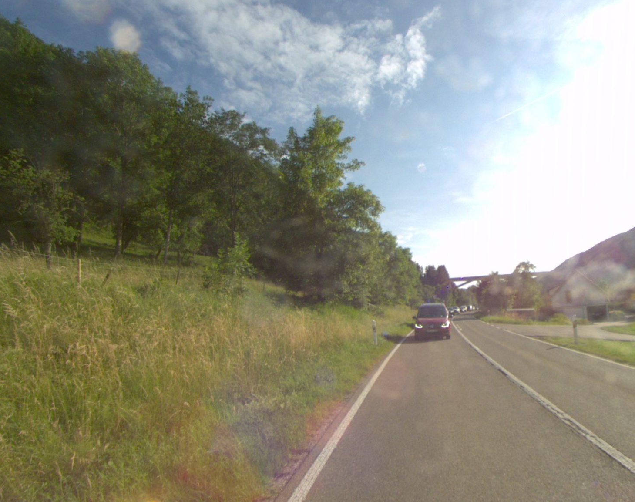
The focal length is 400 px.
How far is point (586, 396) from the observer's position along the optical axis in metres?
5.78

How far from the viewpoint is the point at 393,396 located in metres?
7.15

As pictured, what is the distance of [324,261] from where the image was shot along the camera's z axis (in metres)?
26.0

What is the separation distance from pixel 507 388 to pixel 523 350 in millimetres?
6523

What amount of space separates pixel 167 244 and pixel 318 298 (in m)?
26.7

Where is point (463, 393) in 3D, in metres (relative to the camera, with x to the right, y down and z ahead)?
(2.77, 2.68, 6.88)

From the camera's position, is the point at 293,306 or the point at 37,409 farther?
the point at 293,306

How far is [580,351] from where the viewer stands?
36.5 feet

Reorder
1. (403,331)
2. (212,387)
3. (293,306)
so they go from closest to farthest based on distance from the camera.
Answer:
(212,387)
(293,306)
(403,331)

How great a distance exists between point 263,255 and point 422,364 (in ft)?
49.7

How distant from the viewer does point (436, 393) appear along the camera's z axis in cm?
705

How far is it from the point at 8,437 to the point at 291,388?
460 cm

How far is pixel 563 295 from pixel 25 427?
69088mm

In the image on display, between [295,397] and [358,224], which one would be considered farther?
[358,224]

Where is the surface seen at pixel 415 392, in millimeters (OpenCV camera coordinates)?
(1934, 2748, 7330)

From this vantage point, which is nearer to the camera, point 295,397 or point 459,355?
point 295,397

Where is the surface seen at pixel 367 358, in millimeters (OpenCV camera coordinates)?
(1604, 3347, 12094)

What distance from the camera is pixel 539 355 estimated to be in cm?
1083

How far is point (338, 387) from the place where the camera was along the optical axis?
7.98 metres

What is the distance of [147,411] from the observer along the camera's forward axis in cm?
570

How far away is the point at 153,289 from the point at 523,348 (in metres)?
12.4

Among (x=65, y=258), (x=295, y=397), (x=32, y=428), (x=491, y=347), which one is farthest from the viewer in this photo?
(x=65, y=258)

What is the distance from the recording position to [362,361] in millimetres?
11413
